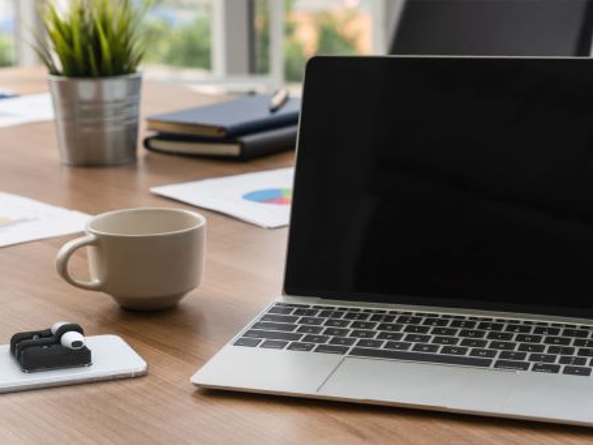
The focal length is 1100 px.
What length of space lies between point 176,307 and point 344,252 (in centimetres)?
15

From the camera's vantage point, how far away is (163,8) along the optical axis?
409 cm

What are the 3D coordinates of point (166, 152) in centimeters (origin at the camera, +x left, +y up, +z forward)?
(19, 10, 160)

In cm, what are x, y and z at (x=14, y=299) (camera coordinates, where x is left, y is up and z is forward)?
(25, -7, 96)

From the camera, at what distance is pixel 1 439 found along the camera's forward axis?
26.9 inches

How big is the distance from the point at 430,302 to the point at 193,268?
0.66 feet

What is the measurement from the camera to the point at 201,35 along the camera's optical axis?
413 centimetres

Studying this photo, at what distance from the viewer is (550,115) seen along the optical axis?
0.88 metres

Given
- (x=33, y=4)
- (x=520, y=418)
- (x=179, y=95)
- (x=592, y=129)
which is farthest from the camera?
(x=33, y=4)

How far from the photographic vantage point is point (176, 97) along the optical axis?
2.12 m

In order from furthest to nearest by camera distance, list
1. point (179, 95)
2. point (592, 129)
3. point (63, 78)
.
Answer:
point (179, 95), point (63, 78), point (592, 129)

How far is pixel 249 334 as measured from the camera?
838 millimetres

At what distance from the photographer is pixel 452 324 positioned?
2.78 feet

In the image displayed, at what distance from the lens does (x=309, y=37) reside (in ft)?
13.5

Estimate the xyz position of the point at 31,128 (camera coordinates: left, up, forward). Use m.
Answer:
(0.44, 0.16, 1.82)

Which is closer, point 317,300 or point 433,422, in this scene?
point 433,422

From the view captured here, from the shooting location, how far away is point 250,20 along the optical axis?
4075 millimetres

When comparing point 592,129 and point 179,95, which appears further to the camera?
point 179,95

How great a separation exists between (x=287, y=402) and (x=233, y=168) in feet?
2.63

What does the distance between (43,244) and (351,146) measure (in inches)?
15.1

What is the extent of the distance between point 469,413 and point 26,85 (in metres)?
1.83

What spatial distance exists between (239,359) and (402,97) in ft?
0.91

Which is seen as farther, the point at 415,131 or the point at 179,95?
the point at 179,95
